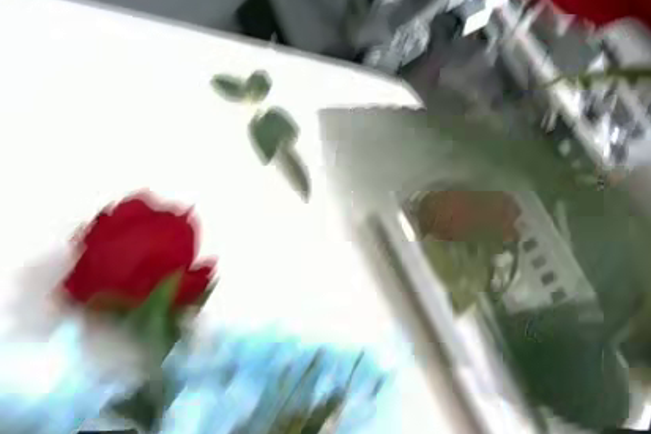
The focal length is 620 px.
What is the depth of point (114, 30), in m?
0.537
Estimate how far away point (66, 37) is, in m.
0.488
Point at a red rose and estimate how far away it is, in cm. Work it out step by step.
Pixel: (123, 254)
Endpoints: (139, 194), (139, 303)
Span in pixels = 303 − 194 = 109 px
Real span ≈ 6.4 cm
Depth = focal length × real span ÷ span in pixels = 620 × 6.4 ÷ 109 = 36.4 cm
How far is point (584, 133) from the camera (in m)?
2.650
